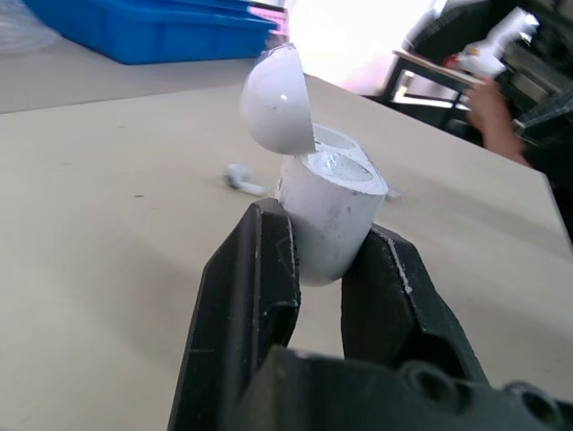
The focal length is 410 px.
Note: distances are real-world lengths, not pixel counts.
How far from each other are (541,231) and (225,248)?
40.8 centimetres

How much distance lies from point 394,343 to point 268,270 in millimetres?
24

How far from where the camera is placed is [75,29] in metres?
0.44

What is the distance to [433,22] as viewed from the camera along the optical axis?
0.727ft

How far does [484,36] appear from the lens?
0.725 ft

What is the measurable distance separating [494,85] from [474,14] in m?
0.04

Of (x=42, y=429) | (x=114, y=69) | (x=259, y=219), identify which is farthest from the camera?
(x=114, y=69)

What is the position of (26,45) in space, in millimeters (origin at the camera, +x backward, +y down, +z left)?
(-366, -156, 238)

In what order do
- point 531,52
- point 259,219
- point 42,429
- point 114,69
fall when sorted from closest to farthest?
1. point 259,219
2. point 42,429
3. point 531,52
4. point 114,69

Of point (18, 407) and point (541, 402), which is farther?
point (18, 407)

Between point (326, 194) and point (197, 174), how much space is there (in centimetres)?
19.7

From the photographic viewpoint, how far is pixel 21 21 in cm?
36.2

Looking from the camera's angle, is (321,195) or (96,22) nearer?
(321,195)

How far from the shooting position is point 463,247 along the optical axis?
0.30 metres

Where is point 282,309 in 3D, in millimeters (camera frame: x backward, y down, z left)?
(-62, 14, 1)

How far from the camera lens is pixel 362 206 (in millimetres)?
78

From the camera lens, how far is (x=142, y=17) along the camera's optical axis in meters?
0.40

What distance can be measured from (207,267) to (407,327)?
0.04 m

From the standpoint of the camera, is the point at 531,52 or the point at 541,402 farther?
the point at 531,52

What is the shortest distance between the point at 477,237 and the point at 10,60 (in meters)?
0.43

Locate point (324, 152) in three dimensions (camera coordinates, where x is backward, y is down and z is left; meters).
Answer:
(-0.083, -0.013, -0.008)

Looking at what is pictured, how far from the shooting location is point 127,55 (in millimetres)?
431

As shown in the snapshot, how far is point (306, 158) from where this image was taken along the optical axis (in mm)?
81
